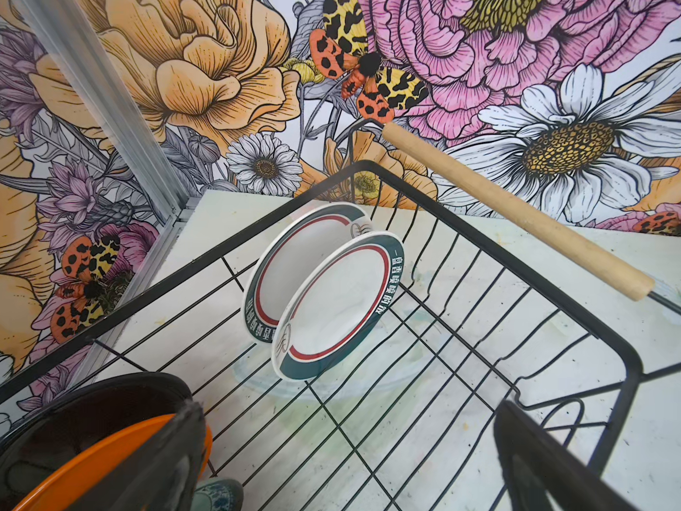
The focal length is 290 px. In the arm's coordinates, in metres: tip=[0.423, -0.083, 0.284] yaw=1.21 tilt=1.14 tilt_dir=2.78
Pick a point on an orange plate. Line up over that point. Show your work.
Orange plate: pixel (92, 468)
Where the gripper would land: (350, 480)
Gap right in the picture ≈ -0.174 m
Gap up in the picture ≈ 0.002 m
Picture right, in the arm's axes = (cos(yaw), sin(yaw)) = (cos(1.21), sin(1.21)) = (0.353, 0.936)
Picture up, in the arm's axes = (-sin(yaw), cos(yaw)) = (-0.936, 0.353)
Move = gap right · picture right + gap up · picture up = -0.174 · (0.353, 0.936) + 0.002 · (-0.936, 0.353) = (-0.063, -0.162) m
Goal = tip + move = (0.423, -0.083) + (-0.063, -0.162) = (0.360, -0.245) m
Length of the move = √((-0.063)² + (-0.162)²) = 0.174 m
Lined up before the move (within 0.02 m)? 0.174 ≥ 0.02, so no
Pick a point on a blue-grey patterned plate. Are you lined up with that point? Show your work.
Blue-grey patterned plate: pixel (218, 499)
Where the gripper would land: (350, 480)
Gap right in the picture ≈ -0.115 m
Gap up in the picture ≈ -0.013 m
Picture right, in the arm's axes = (cos(yaw), sin(yaw)) = (cos(1.21), sin(1.21)) = (0.353, 0.936)
Picture up, in the arm's axes = (-sin(yaw), cos(yaw)) = (-0.936, 0.353)
Move = gap right · picture right + gap up · picture up = -0.115 · (0.353, 0.936) + (-0.013) · (-0.936, 0.353) = (-0.028, -0.112) m
Goal = tip + move = (0.423, -0.083) + (-0.028, -0.112) = (0.395, -0.195) m
Length of the move = √((-0.028)² + (-0.112)²) = 0.115 m
Lined up (within 0.02 m)? 0.115 ≥ 0.02, so no
